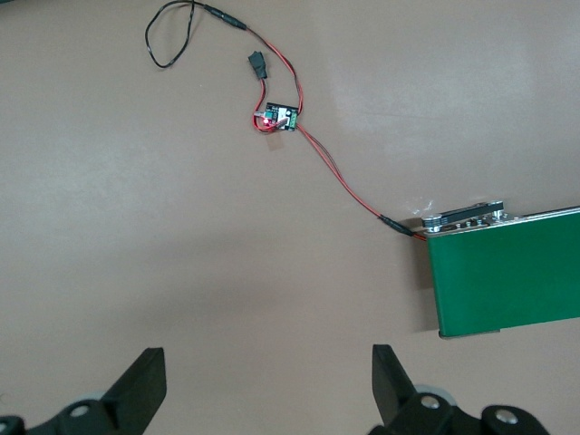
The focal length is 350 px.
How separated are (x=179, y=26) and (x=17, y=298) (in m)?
0.54

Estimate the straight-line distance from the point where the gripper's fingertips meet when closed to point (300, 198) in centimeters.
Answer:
40.2

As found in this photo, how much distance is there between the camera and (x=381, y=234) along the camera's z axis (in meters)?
0.55

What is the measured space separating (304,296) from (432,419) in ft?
1.60

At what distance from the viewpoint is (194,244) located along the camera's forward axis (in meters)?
0.58

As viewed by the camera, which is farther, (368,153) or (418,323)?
(418,323)

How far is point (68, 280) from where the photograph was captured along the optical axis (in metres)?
0.60

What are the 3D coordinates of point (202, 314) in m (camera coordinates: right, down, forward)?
(-0.153, 0.159, 0.595)

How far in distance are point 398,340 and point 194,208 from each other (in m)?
0.40

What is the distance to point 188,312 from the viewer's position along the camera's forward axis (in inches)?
23.47

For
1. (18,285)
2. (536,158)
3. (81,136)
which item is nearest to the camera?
(536,158)

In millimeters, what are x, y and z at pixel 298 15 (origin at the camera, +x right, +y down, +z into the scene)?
(8, -302, 512)

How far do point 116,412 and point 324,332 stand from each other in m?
0.50

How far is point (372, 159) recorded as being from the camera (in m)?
0.54

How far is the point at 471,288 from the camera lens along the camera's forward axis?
1.602 feet

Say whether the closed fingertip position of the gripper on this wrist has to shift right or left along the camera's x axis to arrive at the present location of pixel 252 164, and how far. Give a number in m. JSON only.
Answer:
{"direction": "left", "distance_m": 0.053}

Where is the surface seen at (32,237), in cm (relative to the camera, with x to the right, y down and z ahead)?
(-44.5, 2.8, 59.4)

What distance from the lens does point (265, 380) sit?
606mm

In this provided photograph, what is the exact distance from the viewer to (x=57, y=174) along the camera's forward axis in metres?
0.57

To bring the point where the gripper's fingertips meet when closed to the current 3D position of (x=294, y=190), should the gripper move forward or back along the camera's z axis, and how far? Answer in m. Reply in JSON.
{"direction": "forward", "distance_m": 0.388}

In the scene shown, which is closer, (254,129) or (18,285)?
(254,129)

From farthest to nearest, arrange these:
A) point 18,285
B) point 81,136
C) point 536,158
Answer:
point 18,285 > point 81,136 > point 536,158

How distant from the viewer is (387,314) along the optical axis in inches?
22.58

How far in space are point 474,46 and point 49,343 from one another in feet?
2.79

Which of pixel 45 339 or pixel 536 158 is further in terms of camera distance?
pixel 45 339

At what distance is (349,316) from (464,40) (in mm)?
453

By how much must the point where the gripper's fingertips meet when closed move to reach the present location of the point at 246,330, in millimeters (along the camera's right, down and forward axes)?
(-69, 122, 430)
